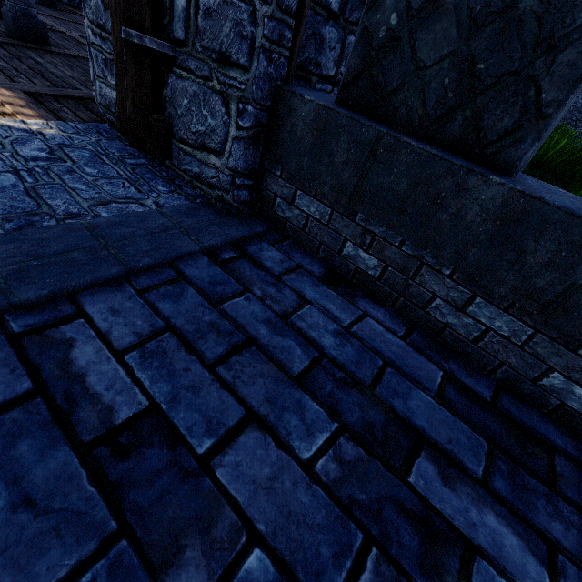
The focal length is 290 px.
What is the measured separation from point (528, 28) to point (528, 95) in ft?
1.01

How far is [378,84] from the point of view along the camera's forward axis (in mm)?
2000

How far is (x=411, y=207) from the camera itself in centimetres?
188

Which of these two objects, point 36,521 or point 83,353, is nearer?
point 36,521

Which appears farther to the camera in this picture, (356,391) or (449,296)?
(449,296)

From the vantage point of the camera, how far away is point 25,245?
5.38ft

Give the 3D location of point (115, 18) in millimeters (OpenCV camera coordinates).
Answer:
(-1529, -2378, 2541)

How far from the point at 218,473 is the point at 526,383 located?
1.90 metres

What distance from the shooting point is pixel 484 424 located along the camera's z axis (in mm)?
1648

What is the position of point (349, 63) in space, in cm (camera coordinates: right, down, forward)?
(42, -162, 207)

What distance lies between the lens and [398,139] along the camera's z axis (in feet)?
5.88

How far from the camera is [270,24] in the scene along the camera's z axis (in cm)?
189

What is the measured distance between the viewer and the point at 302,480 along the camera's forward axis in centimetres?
116

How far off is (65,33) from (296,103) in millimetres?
9584

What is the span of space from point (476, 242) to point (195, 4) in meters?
2.44

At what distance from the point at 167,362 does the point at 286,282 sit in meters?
1.03

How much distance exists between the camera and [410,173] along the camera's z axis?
182cm

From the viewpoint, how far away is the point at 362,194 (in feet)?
6.75

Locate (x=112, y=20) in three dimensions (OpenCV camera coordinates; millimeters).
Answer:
(-1586, -2400, 2582)

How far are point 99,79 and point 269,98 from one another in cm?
219

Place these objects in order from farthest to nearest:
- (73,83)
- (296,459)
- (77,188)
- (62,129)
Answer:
(73,83) > (62,129) > (77,188) > (296,459)

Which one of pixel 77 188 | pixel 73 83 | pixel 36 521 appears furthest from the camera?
pixel 73 83

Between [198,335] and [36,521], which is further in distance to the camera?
[198,335]
